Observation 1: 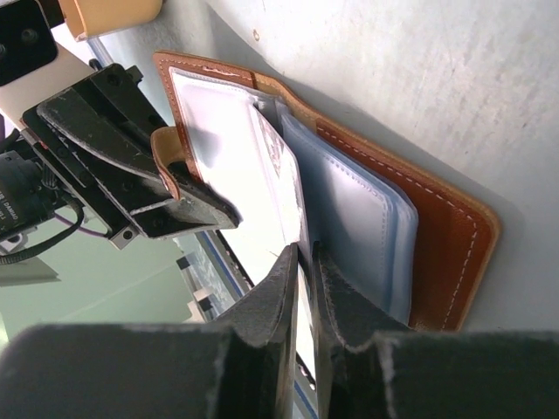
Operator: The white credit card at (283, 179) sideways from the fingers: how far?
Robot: 0.3 in to the left
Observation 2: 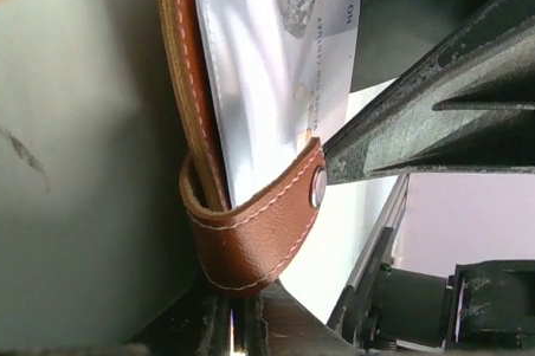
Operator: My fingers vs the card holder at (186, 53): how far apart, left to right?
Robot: 0.3 in to the left
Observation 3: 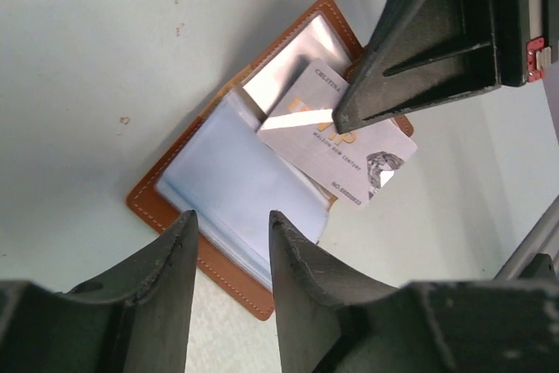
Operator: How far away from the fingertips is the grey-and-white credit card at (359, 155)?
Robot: 3.8 in
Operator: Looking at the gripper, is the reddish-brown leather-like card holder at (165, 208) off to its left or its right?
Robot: Left
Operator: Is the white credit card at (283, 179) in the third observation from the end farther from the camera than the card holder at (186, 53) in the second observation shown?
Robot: Yes
